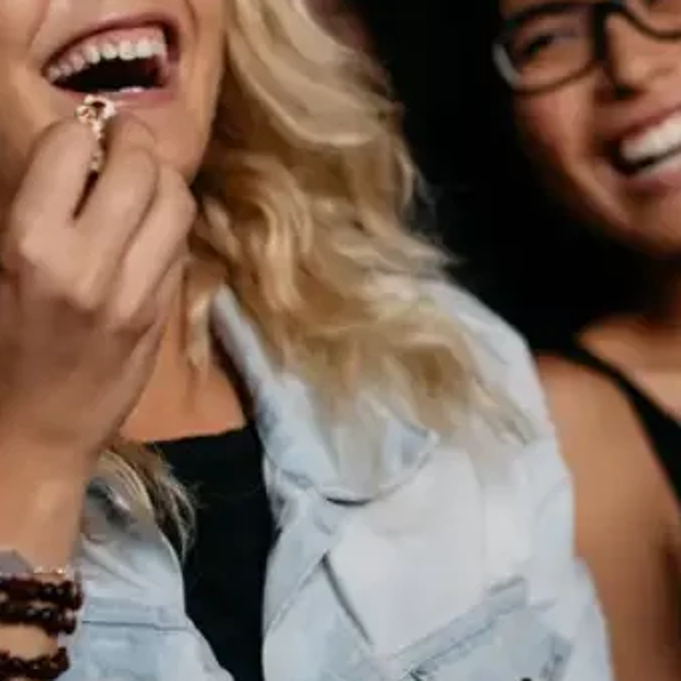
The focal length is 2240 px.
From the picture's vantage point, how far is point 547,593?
4.45 feet

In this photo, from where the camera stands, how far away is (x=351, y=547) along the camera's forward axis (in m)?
1.28

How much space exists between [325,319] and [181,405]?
11 cm

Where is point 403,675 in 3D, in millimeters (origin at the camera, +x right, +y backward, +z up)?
(36, -1272, -189)

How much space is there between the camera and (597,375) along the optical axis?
1.47m

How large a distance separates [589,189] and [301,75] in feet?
0.74

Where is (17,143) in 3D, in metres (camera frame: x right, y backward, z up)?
(-0.18, -1.25, 0.11)

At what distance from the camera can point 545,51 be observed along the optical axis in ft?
4.82

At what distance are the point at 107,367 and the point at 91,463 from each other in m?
0.05

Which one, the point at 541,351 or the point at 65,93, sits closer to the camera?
the point at 65,93

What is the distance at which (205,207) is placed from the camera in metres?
1.39

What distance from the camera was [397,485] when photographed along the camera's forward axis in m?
1.33

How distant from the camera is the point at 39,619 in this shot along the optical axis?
3.57 ft

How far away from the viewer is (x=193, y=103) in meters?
1.29

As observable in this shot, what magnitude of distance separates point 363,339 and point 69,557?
1.04 feet

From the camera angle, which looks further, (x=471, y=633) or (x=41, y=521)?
(x=471, y=633)

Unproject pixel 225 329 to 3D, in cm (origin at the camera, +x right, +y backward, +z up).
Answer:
(-7, -136, 1)

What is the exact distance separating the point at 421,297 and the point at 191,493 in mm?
230

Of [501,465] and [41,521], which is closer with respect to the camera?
[41,521]

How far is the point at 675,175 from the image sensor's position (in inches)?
57.8

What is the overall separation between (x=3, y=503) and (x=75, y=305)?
0.10 metres
